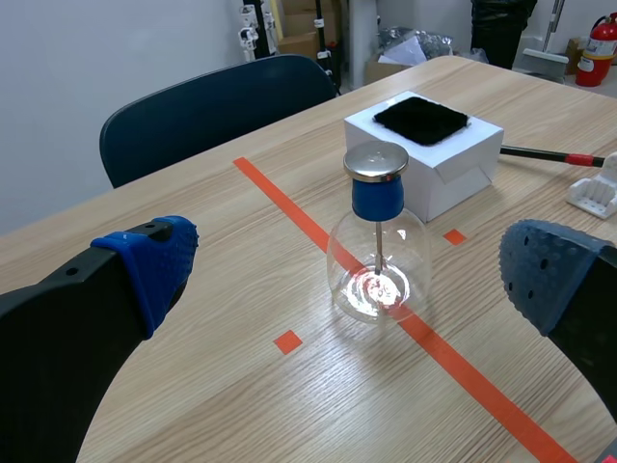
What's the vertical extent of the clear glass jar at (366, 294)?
10.1 centimeters
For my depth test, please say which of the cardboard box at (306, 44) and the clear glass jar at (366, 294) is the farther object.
the cardboard box
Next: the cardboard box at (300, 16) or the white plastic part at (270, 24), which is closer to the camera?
the white plastic part
